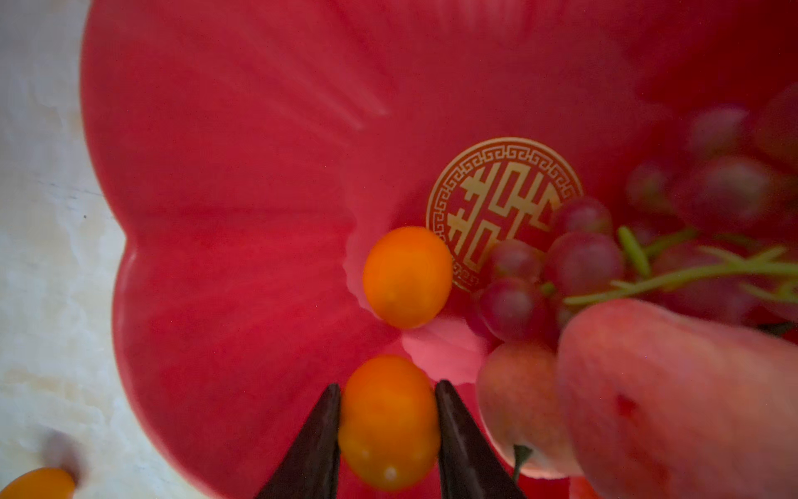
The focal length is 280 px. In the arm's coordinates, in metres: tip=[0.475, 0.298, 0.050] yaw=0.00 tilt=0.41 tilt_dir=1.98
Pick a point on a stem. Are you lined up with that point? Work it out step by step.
Stem: at (522, 451)
Where the gripper would land: (385, 396)
Error right in the picture ≈ 0.042 m
Error up in the picture ≈ -0.008 m
Picture right, in the arm's axes = (cos(yaw), sin(yaw)) = (cos(0.00), sin(0.00)) = (1.000, 0.000)
Picture up, in the arm's axes = (-sin(yaw), cos(yaw)) = (0.000, 1.000)
Move = error right × picture right + error up × picture up = 0.042 × (1.000, 0.000) + (-0.008) × (0.000, 1.000) = (0.042, -0.008) m
New position = tip + move = (0.475, 0.298) + (0.042, -0.008) = (0.517, 0.290) m
Distance to move = √(0.042² + (-0.008)²) = 0.043 m
Lined up (within 0.02 m)? 0.043 ≥ 0.02, so no
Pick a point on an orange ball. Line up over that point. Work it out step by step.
Orange ball: at (408, 262)
Where the gripper would land: (385, 396)
Error right in the picture ≈ 0.008 m
Error up in the picture ≈ 0.043 m
Picture right, in the arm's axes = (cos(yaw), sin(yaw)) = (cos(0.00), sin(0.00)) = (1.000, 0.000)
Picture up, in the arm's axes = (-sin(yaw), cos(yaw)) = (0.000, 1.000)
Move = error right × picture right + error up × picture up = 0.008 × (1.000, 0.000) + 0.043 × (0.000, 1.000) = (0.008, 0.043) m
New position = tip + move = (0.475, 0.298) + (0.008, 0.043) = (0.483, 0.341) m
Distance to move = √(0.008² + 0.043²) = 0.044 m
Lined up before moving (within 0.02 m)? 0.044 ≥ 0.02, so no
